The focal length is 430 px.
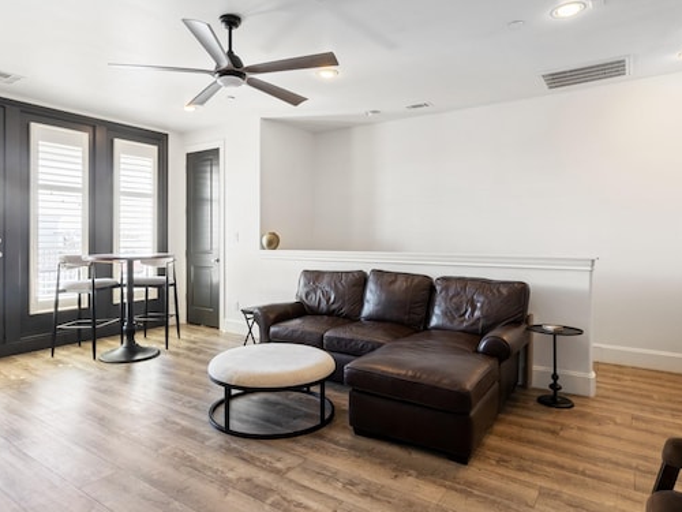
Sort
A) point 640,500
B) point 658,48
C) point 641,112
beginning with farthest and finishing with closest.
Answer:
point 641,112 → point 658,48 → point 640,500

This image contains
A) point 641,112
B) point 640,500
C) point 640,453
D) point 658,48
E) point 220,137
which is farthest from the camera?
point 220,137

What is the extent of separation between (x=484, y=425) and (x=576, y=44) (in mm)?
2797

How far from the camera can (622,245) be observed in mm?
4290

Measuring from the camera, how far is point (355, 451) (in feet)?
8.24

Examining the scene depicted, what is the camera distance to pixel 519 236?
15.7 feet

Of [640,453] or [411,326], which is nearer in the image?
[640,453]

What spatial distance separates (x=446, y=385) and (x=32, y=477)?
221 centimetres

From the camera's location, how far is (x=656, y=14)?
9.37ft

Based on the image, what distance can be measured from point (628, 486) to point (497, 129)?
3.63m

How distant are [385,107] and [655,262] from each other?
119 inches

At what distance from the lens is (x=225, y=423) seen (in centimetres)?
268

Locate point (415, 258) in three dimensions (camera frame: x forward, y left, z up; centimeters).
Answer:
(417, -70, -2)

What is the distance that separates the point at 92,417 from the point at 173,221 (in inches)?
136

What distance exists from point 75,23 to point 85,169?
2433mm

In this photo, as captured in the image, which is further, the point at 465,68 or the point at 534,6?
the point at 465,68

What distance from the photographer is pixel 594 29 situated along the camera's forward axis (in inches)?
120

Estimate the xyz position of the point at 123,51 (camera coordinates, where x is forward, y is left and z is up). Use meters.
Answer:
(3.22, 1.70, 1.59)

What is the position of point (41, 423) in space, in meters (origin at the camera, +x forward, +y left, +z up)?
(2.74, 1.97, -1.10)

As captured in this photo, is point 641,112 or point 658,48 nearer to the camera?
point 658,48

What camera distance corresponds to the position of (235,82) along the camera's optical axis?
9.05ft

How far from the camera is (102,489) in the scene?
206cm

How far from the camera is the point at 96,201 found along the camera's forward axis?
4932mm
